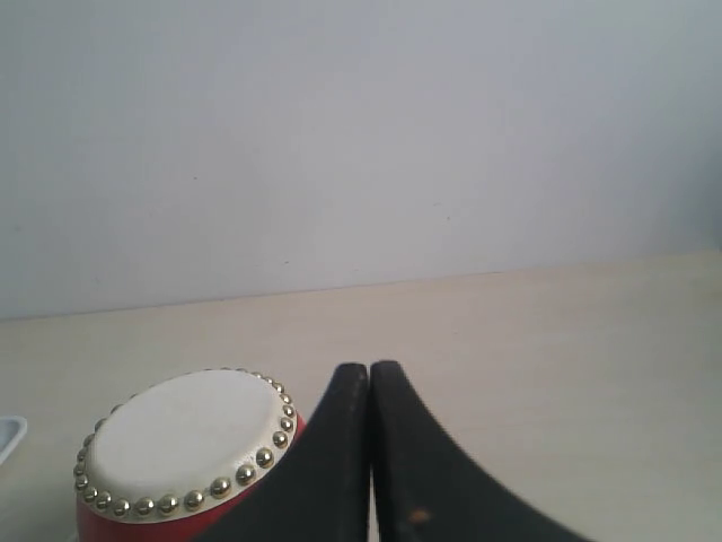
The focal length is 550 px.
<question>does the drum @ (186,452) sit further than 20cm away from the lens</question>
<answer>yes</answer>
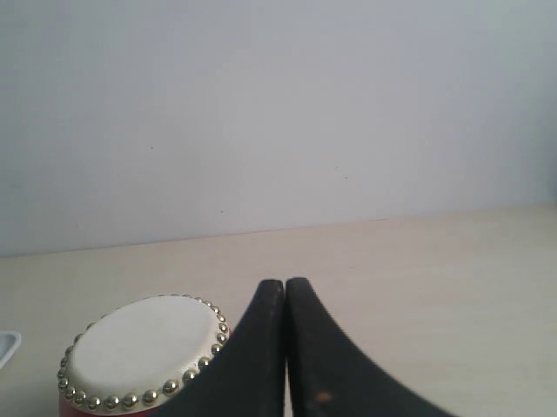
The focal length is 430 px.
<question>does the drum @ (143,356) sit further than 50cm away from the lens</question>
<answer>no</answer>
